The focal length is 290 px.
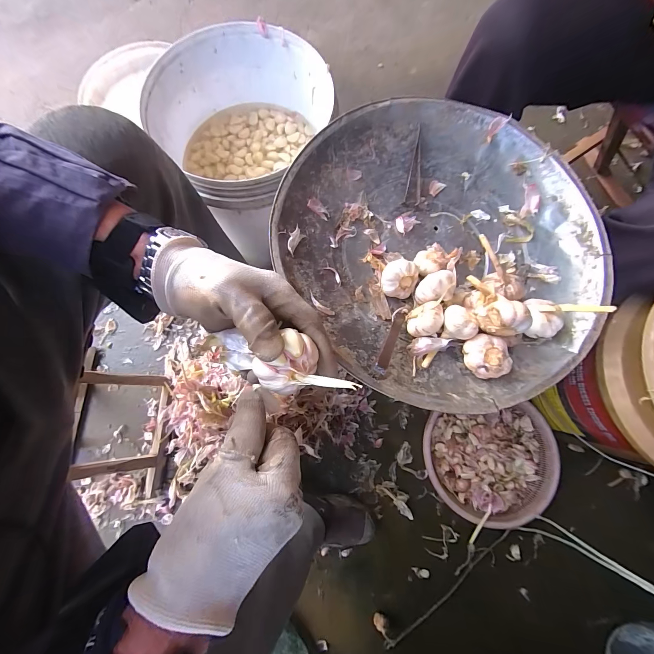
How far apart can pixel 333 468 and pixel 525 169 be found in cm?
65.5

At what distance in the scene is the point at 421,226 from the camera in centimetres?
41.8

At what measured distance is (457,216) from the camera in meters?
0.42

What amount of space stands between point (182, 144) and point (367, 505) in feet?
2.75

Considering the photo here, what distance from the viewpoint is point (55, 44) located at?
93.5 centimetres

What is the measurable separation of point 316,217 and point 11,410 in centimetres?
39.3

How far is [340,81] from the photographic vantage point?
99.8 cm

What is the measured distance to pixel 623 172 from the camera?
31.98 inches

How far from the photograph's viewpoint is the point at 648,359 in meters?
0.38

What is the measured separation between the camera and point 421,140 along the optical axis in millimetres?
414

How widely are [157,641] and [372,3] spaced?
152.4 cm

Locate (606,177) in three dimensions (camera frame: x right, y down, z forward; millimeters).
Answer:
(782, -419, 820)

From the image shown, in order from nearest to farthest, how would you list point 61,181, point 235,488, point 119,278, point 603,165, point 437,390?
1. point 235,488
2. point 61,181
3. point 119,278
4. point 437,390
5. point 603,165

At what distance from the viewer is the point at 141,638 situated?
0.535ft

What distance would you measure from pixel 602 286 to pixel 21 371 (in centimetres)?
66.1

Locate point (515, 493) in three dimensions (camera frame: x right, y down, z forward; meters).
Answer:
(0.383, 0.339, 0.597)

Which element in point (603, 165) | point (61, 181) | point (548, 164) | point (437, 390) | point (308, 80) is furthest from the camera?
point (603, 165)

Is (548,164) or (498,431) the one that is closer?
(548,164)

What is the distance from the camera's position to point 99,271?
0.27 m

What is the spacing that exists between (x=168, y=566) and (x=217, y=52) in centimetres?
71.4

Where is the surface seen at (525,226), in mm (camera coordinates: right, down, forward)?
(275, -139, 406)

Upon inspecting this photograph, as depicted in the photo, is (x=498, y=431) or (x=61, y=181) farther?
(x=498, y=431)

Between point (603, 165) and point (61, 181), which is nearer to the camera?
point (61, 181)
